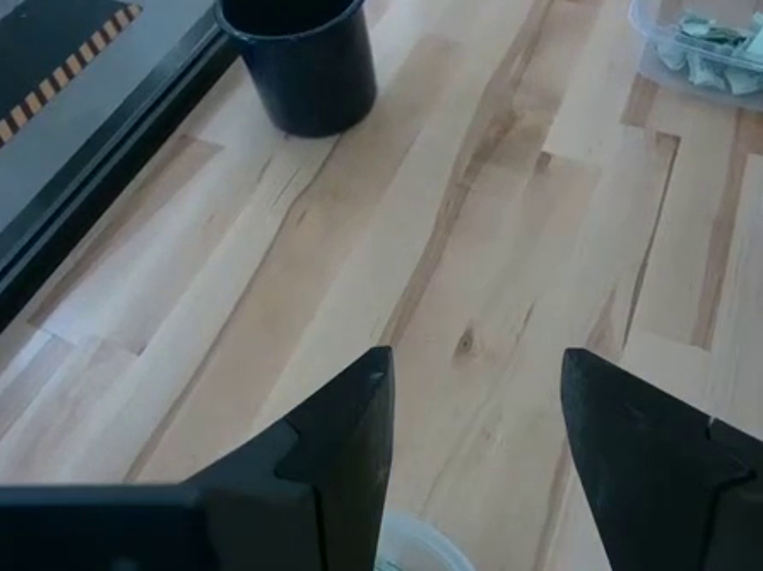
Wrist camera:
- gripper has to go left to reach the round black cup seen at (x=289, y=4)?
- yes
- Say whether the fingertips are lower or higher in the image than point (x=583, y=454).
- The fingertips are higher in the image.
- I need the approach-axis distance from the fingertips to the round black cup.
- The round black cup is 35.5cm ahead.
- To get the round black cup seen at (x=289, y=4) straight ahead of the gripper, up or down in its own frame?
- Shift up.
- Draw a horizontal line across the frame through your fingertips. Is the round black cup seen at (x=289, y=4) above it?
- Yes.
